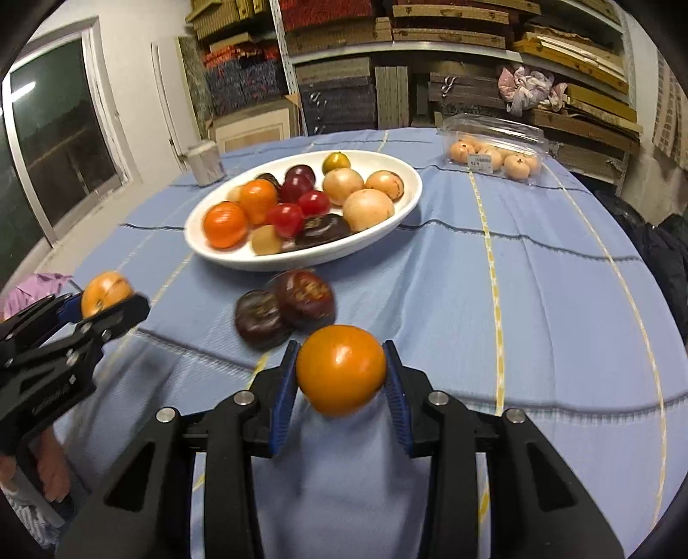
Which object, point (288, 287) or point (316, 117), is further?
point (316, 117)

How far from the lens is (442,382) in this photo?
0.13m

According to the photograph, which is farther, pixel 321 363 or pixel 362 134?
pixel 362 134

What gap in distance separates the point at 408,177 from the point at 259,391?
0.26 m

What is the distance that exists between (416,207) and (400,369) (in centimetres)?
21.6

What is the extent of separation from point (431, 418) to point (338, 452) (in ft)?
0.23

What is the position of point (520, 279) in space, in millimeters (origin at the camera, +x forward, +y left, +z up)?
(176, -144, 3)

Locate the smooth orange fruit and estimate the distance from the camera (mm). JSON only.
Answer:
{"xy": [341, 370], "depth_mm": 95}

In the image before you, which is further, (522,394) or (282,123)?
(282,123)

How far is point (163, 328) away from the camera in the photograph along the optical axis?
19.6cm

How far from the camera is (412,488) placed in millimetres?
95

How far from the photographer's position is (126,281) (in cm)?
13.1

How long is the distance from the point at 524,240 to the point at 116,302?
32.7 cm

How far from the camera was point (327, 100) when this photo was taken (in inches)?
44.42

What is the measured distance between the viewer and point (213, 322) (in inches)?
7.59

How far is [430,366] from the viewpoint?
14.3cm

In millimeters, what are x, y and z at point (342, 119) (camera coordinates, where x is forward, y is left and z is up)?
(1188, -14, 849)

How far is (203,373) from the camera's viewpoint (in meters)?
0.16
